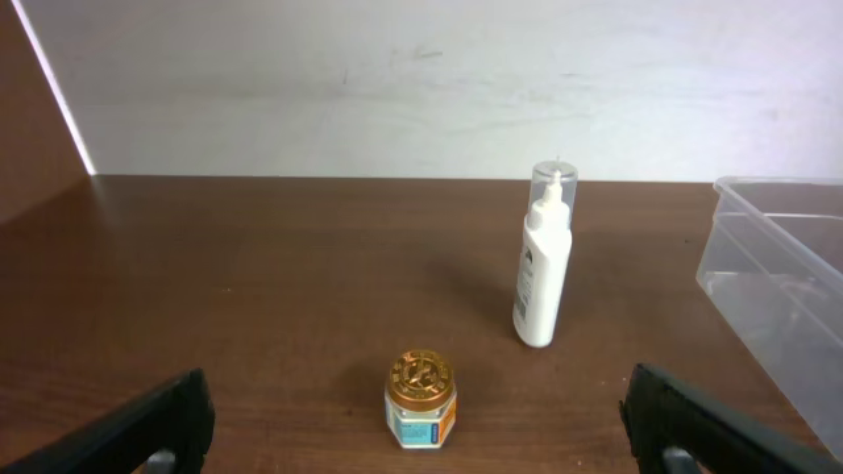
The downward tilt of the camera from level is 31°.
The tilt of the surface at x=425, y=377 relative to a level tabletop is 10°.
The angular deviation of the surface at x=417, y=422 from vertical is 0°.
